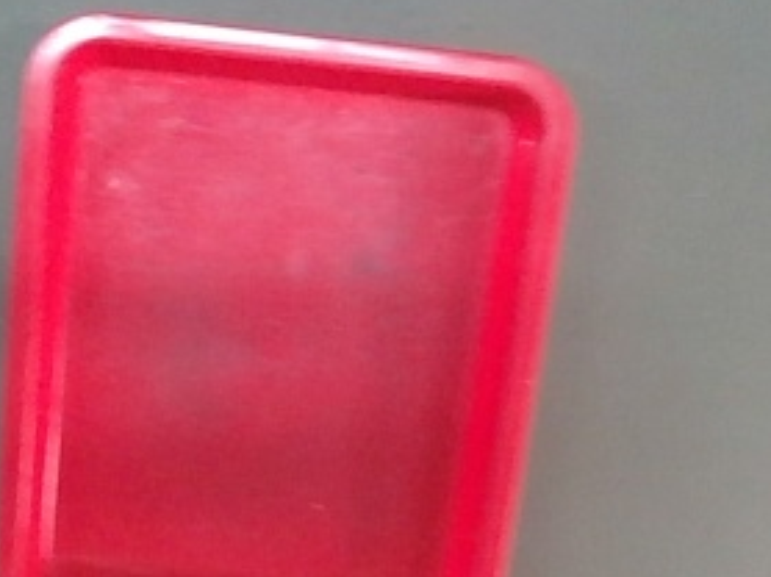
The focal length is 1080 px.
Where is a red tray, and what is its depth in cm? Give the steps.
Location: (289, 234)
Edges: (11, 332), (536, 376)
Span in pixels = sqrt((536 - 11)**2 + (376 - 332)**2) = 527 px
True span ~ 26.3 cm
Depth = focal length * true span / span in pixels = 1080 * 26.3 / 527 = 53.9 cm
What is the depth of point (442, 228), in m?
0.551
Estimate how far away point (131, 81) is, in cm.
53.3
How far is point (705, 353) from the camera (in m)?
0.568
